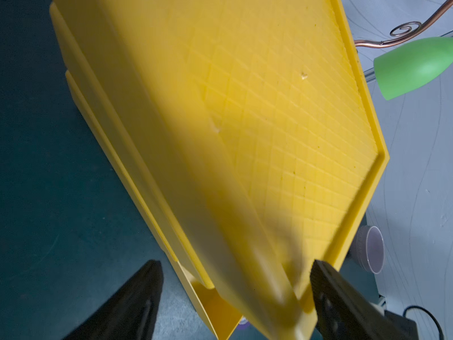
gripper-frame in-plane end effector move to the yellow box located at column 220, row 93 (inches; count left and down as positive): (0.3, -3.0)
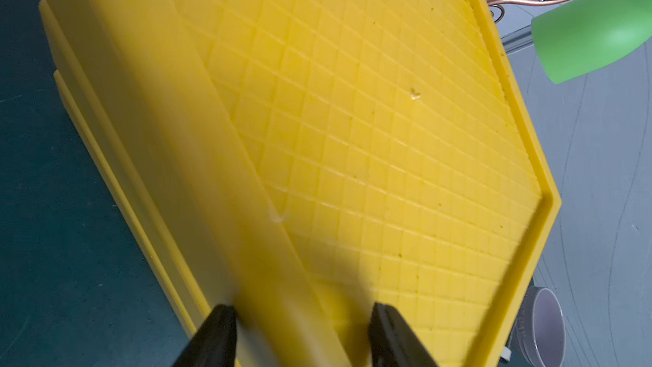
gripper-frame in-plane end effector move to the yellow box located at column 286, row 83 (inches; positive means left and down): (0.2, -2.5)
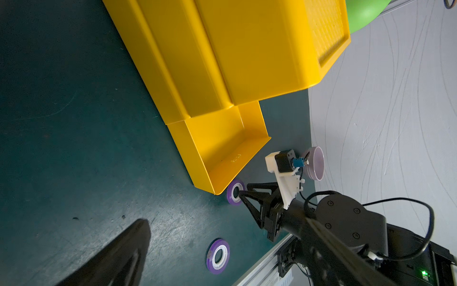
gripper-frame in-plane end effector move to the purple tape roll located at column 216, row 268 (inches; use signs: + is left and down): (0.8, 10.0)
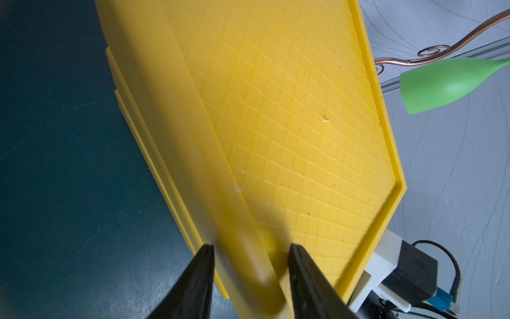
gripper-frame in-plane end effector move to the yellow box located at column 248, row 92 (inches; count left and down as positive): (0.1, -3.0)
